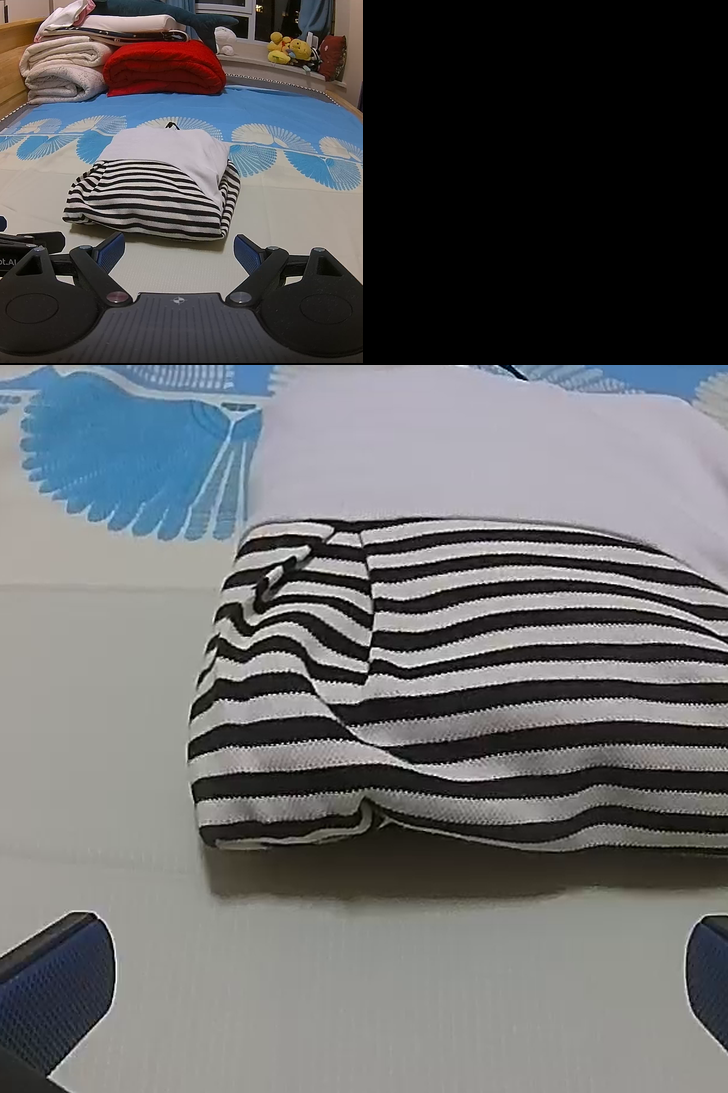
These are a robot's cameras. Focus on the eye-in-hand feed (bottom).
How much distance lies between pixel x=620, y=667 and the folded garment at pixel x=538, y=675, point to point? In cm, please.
About 3.0 cm.
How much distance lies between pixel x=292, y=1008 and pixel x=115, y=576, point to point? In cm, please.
About 22.9 cm.
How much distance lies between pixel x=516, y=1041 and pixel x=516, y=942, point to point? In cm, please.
About 3.7 cm.
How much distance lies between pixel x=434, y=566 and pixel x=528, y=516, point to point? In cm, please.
About 5.2 cm.
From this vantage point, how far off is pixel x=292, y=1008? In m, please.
Close to 0.274 m.
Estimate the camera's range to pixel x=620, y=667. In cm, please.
It's roughly 29.1 cm from the lens.
